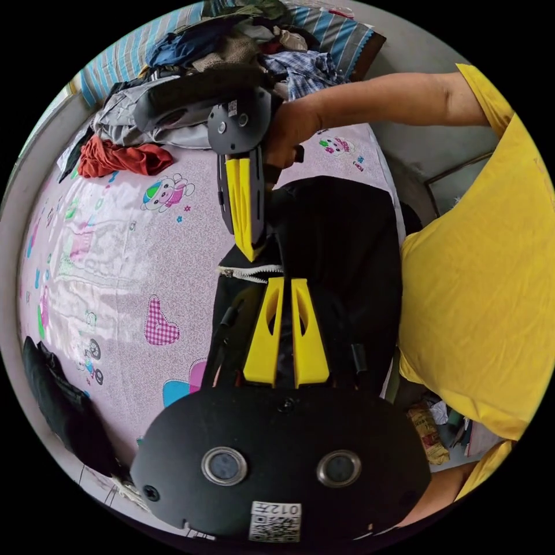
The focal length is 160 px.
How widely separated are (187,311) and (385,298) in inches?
18.95

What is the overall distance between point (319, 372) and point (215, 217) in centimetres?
41.3

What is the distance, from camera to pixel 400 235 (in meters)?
0.487

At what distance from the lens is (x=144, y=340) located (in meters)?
0.312

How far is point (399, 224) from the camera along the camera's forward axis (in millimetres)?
493

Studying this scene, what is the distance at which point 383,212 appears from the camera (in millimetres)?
377

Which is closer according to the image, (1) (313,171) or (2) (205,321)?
(2) (205,321)

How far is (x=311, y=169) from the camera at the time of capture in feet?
1.485

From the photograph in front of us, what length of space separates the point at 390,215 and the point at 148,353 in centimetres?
75.4

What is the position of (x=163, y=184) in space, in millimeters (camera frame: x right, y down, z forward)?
(-347, -296, 358)

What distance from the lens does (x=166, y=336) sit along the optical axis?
326mm

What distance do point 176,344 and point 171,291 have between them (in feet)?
0.426

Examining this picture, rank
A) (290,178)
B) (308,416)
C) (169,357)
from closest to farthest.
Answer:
(308,416)
(169,357)
(290,178)

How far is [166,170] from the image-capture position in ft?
1.187

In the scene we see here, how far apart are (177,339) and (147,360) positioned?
0.117 m

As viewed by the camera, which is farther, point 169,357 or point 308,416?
point 169,357

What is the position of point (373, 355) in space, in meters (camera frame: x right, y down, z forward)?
(0.232, 0.176, 0.338)

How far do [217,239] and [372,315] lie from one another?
415mm

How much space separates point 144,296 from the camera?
322 millimetres

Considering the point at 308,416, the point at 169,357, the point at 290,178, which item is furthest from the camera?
the point at 290,178

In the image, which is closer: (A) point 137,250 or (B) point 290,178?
(A) point 137,250

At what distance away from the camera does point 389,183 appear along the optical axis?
1.708 feet

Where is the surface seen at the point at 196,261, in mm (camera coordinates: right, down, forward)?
(-196, -52, 356)
